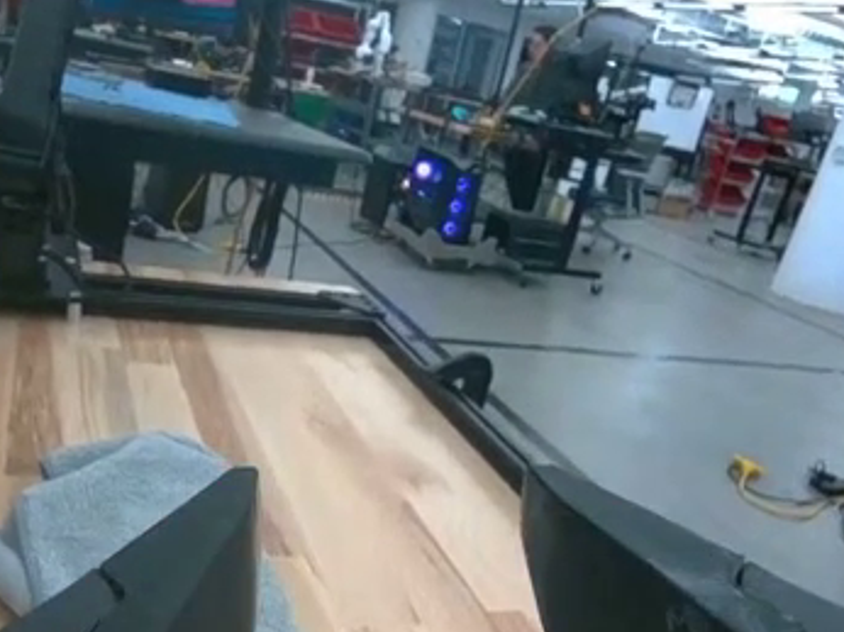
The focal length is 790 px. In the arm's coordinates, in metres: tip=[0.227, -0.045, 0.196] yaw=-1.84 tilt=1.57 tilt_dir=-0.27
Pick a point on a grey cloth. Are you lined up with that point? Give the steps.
Grey cloth: at (115, 484)
Going straight down, the gripper lands: below the image
Error right in the image ≈ -0.079 m
Error up in the image ≈ 0.293 m
Image right, in the arm's axes = (cos(yaw), sin(yaw)) = (cos(-1.84), sin(-1.84)) = (-0.266, -0.964)
Image up, in the arm's axes = (-sin(yaw), cos(yaw)) = (0.964, -0.266)
Move = error right · image right + error up · image up = -0.079 · (-0.266, -0.964) + 0.293 · (0.964, -0.266) = (0.303, -0.002) m
Goal = tip + move = (0.227, -0.045) + (0.303, -0.002) = (0.530, -0.047) m
Length of the move = √(0.303² + (-0.002)²) = 0.303 m
Lined up (within 0.02 m)? 0.303 ≥ 0.02, so no
